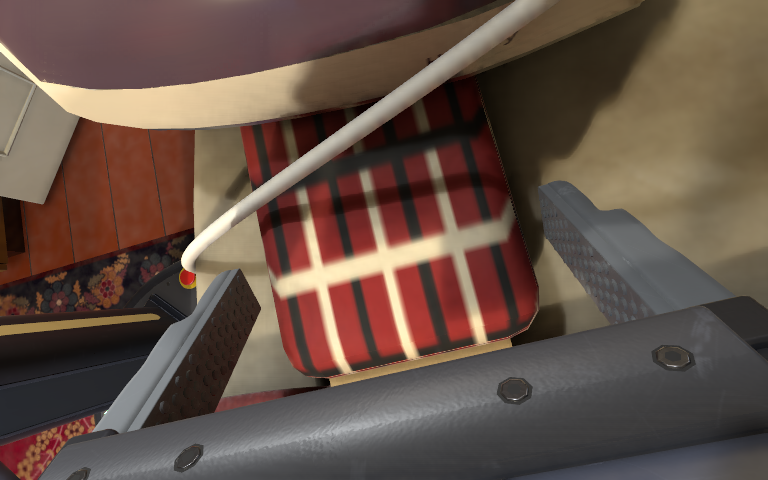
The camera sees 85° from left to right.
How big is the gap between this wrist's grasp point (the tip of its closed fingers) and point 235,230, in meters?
0.09

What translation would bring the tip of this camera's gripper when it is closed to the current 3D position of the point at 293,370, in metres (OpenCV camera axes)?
(-0.042, 0.053, 0.031)

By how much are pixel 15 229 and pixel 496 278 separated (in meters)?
1.57

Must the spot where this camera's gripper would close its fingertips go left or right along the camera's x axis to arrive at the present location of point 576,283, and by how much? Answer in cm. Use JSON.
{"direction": "right", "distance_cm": 7.5}

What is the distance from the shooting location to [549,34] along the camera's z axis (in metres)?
0.14

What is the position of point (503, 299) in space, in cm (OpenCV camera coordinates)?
(4.0, 2.0, 14.1)

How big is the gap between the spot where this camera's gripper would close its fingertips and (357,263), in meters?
0.01

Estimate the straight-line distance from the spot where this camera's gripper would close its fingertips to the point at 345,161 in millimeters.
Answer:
37

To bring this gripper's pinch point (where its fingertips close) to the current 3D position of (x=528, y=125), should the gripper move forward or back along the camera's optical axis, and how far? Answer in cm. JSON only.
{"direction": "forward", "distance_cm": 2.4}

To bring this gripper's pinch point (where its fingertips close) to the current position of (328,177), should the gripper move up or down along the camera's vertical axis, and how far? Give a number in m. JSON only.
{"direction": "up", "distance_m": 0.028}

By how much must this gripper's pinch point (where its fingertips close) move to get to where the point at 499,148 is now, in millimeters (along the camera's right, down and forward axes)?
(48, -44, 25)

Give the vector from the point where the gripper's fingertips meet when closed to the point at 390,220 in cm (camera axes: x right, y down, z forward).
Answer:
(0.1, -1.1, -0.6)

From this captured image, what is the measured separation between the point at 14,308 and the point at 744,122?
1.64 m

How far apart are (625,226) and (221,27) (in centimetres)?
11.7

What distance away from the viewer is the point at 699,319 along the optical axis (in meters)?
0.06

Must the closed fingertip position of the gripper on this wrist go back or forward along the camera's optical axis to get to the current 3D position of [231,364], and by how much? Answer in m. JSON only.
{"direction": "back", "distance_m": 0.020}

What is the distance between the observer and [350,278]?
0.15 meters

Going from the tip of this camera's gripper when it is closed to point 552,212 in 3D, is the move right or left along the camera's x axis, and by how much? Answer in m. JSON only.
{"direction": "right", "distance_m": 0.050}

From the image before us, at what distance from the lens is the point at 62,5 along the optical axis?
0.11 m

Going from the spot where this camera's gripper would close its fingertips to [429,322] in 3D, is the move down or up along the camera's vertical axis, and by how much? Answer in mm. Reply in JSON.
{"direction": "down", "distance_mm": 24}
